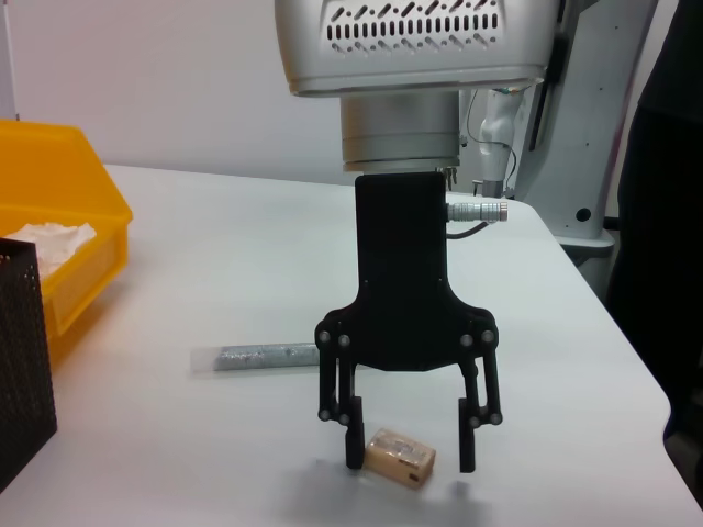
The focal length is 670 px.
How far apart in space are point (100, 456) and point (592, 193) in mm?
1942

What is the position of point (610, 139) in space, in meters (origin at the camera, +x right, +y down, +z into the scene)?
(0.774, -0.367, 1.963)

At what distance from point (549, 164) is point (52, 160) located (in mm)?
1765

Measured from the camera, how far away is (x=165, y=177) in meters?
0.757

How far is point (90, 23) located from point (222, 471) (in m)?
0.571

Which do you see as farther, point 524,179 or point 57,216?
point 524,179

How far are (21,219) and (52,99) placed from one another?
0.333 m

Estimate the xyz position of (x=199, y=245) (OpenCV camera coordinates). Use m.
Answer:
(-0.129, -0.018, 0.597)

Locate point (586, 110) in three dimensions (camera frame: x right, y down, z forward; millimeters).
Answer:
(692, -446, 1930)

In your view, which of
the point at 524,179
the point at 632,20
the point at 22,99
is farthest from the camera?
the point at 524,179

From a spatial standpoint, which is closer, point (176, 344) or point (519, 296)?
point (176, 344)

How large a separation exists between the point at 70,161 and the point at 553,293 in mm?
391

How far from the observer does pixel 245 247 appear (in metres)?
0.600

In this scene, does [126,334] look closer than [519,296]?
Yes

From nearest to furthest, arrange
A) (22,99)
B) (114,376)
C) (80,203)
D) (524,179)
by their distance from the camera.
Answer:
(114,376) < (80,203) < (22,99) < (524,179)

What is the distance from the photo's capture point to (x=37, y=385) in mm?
333

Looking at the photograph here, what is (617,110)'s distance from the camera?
1.920m

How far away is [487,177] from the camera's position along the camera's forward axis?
1843 mm

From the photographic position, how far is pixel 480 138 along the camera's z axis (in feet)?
6.037

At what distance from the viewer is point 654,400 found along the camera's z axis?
17.15 inches

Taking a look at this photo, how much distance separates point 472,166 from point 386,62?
2180 millimetres

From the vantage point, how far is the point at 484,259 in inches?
24.38

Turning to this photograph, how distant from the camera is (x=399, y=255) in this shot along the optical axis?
28.8 centimetres
